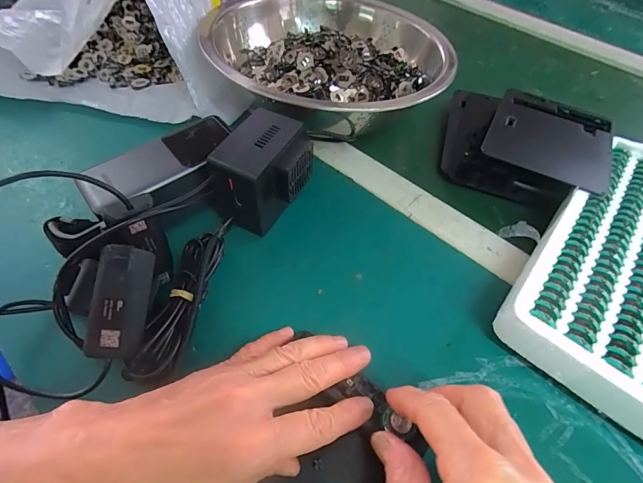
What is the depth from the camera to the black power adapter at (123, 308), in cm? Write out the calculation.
Edges: (130, 245), (108, 358)
True span parallel to the image plane ≈ 7.2 cm
Apparent span = √((130 - 108)² + (358 - 245)²) = 115 px
Focal length ≈ 360 px
Depth = focal length · true span / apparent span = 360 · 7.2 / 115 = 22.5 cm
